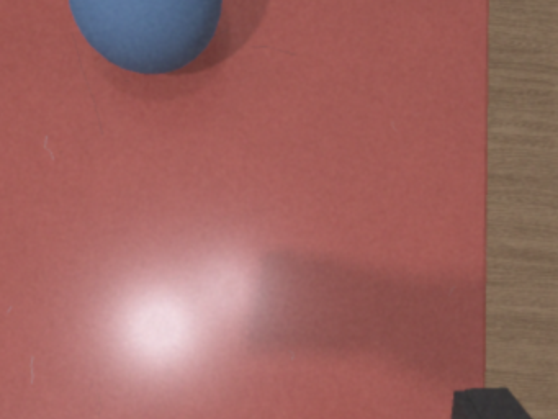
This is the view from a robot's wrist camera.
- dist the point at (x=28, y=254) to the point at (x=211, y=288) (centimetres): 7.3
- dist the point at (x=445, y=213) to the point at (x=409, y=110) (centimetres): 4.6
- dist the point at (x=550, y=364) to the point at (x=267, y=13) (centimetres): 76.0
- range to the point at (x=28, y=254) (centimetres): 22.1
